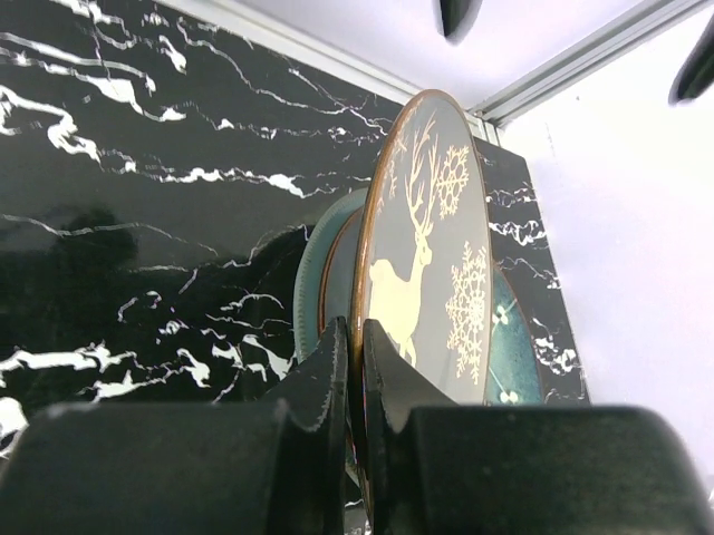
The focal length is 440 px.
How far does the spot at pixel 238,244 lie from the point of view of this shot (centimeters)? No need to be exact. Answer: Approximately 26 cm
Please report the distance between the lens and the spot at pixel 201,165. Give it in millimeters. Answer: Approximately 258 mm
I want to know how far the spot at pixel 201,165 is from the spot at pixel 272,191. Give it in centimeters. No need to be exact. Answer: Approximately 5 cm
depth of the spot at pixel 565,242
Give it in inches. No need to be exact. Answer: Approximately 22 in
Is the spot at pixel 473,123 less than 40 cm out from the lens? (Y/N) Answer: N
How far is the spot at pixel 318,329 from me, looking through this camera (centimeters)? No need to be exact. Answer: Approximately 21 cm
